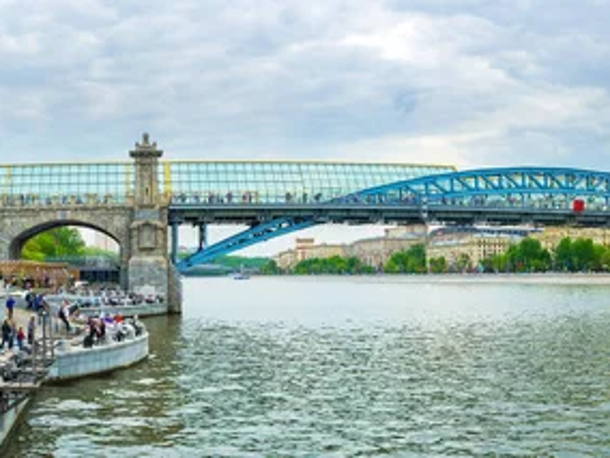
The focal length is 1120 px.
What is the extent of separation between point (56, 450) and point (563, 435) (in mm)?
10529

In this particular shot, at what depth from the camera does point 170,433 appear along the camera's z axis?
985 inches

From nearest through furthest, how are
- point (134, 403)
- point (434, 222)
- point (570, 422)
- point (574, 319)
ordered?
1. point (570, 422)
2. point (134, 403)
3. point (574, 319)
4. point (434, 222)

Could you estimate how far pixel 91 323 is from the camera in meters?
37.7

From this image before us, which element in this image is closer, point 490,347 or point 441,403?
point 441,403

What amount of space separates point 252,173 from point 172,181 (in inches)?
220

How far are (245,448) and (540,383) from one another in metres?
11.6

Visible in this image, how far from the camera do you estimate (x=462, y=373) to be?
115 feet

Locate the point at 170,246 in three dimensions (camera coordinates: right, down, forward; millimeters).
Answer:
(-8189, 1055, 69525)

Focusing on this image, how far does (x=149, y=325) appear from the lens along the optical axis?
56.2 m

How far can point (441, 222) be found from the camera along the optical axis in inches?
2949

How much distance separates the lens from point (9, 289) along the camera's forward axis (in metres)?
58.0

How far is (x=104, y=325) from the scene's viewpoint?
125 ft

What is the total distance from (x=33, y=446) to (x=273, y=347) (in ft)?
74.6

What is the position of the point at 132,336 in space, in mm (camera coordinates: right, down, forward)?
(-5912, 3694, 39069)

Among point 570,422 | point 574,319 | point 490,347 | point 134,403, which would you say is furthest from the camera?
point 574,319

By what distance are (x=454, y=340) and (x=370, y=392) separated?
1814 centimetres

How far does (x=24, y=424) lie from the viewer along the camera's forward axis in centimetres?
2631

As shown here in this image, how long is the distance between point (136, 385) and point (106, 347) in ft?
11.9

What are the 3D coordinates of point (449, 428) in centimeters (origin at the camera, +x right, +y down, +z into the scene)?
(323, 446, 2470)

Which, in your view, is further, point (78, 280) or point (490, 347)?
point (78, 280)

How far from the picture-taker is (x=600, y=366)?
35.8 m

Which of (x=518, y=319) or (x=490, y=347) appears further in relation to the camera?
(x=518, y=319)
